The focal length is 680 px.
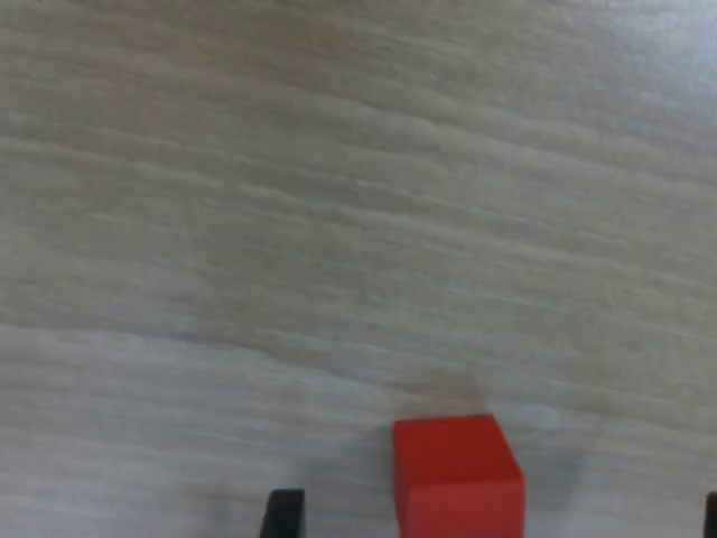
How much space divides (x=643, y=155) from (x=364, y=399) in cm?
8.3

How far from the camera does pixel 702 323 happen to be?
163 mm

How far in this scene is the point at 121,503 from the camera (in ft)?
0.549

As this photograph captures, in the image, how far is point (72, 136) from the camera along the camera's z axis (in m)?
0.139

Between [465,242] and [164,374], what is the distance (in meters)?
0.075

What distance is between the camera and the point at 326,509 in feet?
0.566

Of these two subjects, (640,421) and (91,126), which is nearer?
(91,126)

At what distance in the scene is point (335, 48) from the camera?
137mm

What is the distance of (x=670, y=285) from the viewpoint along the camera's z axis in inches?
6.27

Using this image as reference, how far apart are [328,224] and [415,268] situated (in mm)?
22

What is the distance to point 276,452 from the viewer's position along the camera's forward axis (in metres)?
0.166

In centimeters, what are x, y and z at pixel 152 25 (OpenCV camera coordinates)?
(-3.9, -4.7, 13.3)

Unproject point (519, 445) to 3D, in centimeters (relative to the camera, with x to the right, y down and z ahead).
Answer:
(4.0, 4.3, 17.0)

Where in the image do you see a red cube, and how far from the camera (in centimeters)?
(458, 476), 14.3 centimeters

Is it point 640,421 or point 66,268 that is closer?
point 66,268

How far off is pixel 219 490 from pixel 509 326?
8.1 cm

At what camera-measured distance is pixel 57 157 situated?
14.0cm

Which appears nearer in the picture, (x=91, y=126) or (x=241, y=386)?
(x=91, y=126)
